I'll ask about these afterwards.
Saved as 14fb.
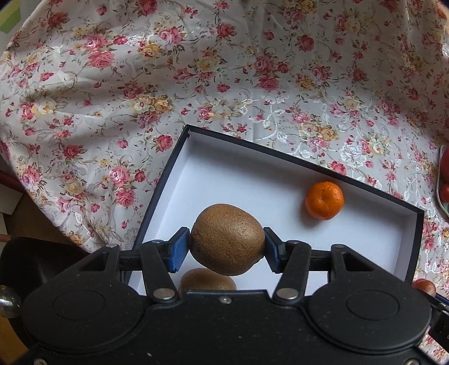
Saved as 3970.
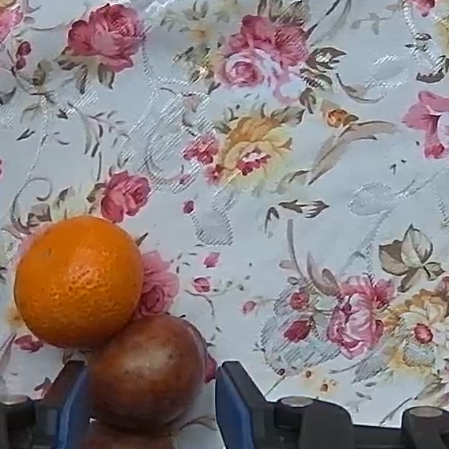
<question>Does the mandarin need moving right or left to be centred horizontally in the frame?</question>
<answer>right</answer>
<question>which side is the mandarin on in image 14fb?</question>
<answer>right</answer>
